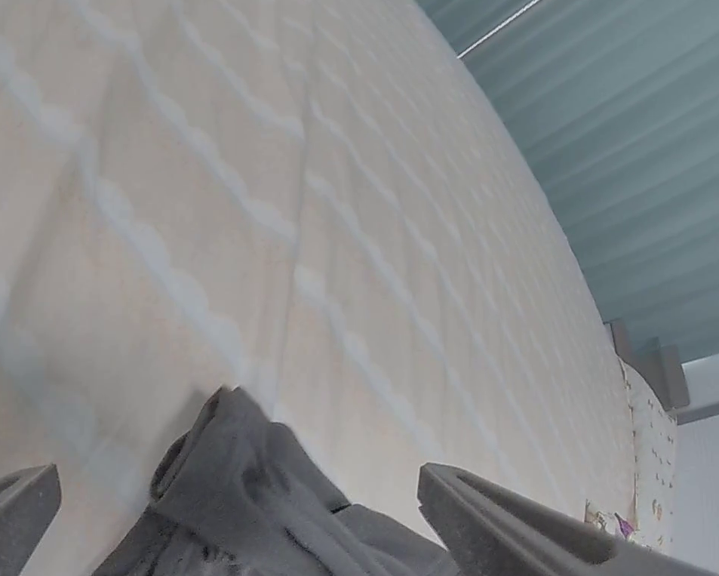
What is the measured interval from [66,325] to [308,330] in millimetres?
132

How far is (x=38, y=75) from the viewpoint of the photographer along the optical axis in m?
0.13

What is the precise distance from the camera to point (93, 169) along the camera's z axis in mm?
147

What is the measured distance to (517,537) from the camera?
0.220 ft

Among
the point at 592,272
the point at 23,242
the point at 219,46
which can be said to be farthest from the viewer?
the point at 592,272

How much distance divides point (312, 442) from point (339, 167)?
8.18 inches

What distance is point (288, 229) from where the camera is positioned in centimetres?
23.5

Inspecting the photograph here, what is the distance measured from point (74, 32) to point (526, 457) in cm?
56.2

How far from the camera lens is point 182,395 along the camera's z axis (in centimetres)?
15.2

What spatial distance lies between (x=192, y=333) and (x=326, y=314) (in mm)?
92

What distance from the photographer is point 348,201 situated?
0.984 ft

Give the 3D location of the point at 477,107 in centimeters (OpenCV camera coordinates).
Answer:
(29.4, -41.2, 89.3)

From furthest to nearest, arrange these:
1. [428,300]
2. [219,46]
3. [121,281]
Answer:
[428,300], [219,46], [121,281]

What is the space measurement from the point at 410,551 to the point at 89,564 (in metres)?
0.18

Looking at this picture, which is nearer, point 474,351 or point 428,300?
point 428,300

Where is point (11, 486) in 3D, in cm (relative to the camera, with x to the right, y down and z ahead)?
(-7.2, 4.6, 5.7)

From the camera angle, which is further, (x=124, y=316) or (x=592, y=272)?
(x=592, y=272)

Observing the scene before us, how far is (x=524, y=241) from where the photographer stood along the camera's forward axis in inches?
28.55

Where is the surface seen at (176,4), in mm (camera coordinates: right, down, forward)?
(-122, -215, 230)

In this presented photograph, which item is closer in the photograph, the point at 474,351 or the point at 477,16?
the point at 474,351

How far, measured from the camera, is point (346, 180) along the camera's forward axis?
310 millimetres

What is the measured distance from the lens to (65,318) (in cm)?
12.1

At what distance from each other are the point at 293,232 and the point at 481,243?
33.8 cm
